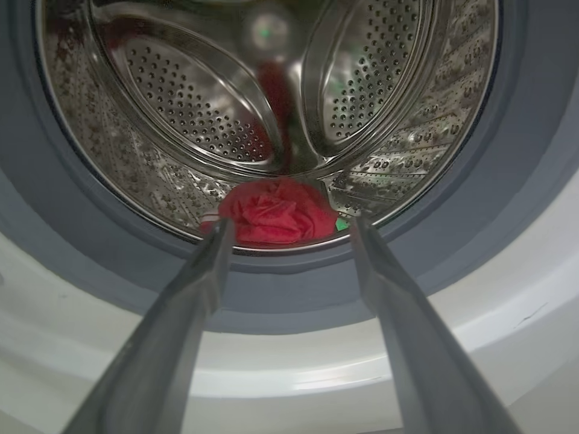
What's the depth to point (425,105)?
A: 279 mm
B: 456 mm
C: 1221 mm
D: 746 mm
B
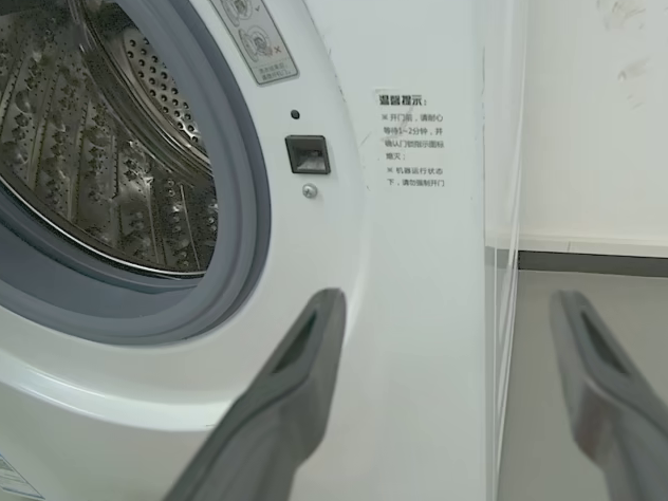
What's the depth to point (137,312)?
A: 455 mm
B: 822 mm
C: 1485 mm
D: 2683 mm
A
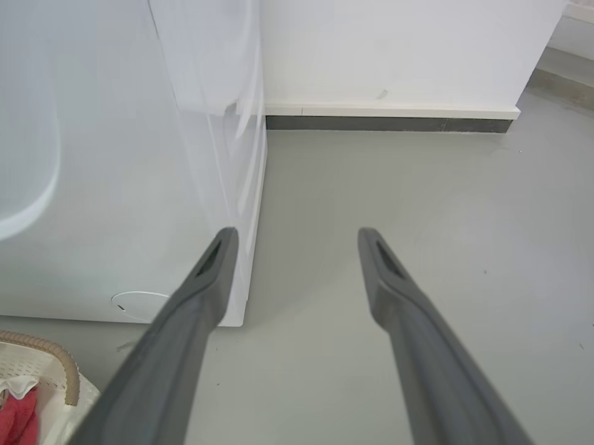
What's the depth to point (157,269)?
A: 588 mm
B: 341 mm
B
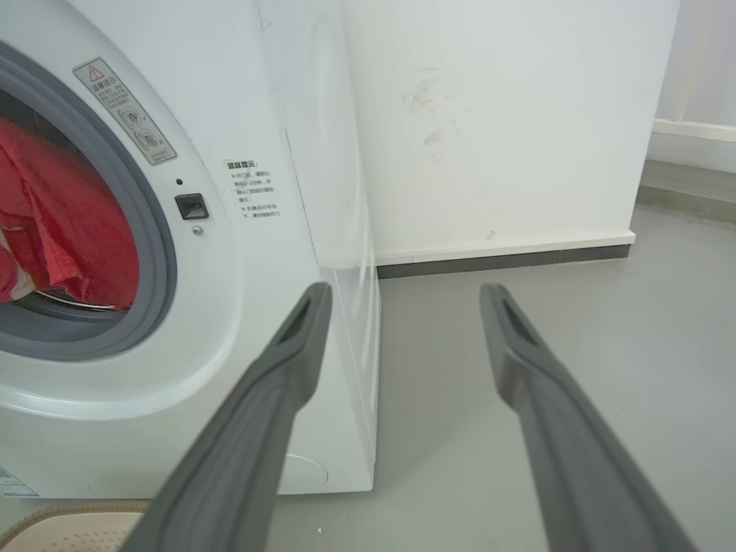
What's the depth to point (638,160)?
A: 239 mm
B: 444 mm
C: 129 mm
D: 823 mm
D
